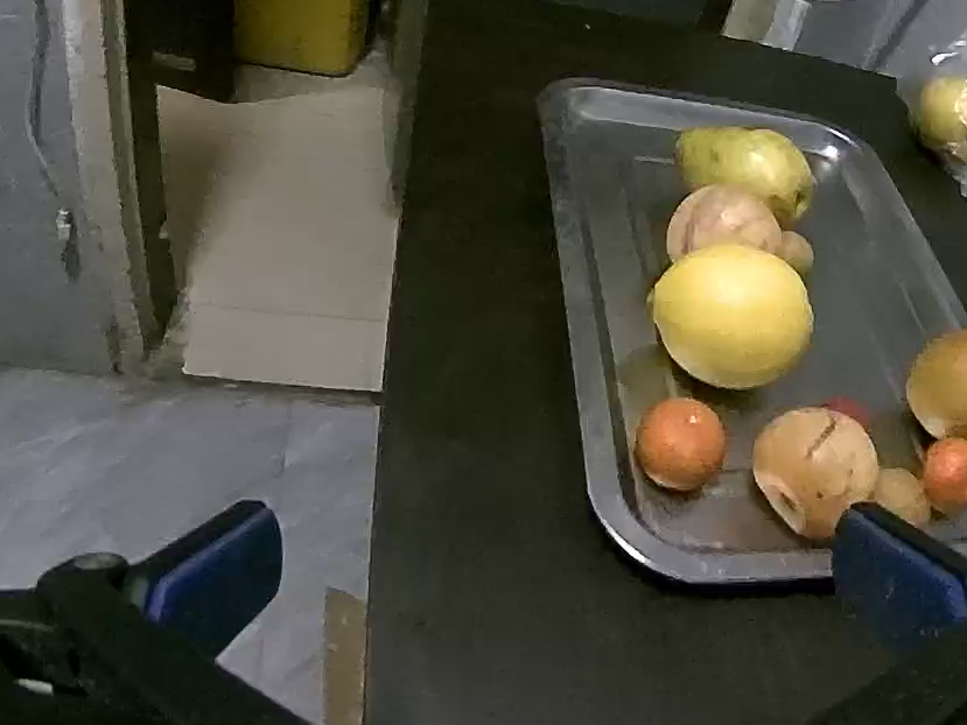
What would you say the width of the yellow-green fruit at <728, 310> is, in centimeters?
The yellow-green fruit at <728, 310>: about 5.8 cm.
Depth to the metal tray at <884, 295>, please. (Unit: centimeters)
Approximately 41.6 cm.
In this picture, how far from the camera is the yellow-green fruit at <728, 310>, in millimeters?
Roughly 315 mm from the viewpoint.
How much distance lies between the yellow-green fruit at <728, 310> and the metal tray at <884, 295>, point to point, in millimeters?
Around 144 mm.
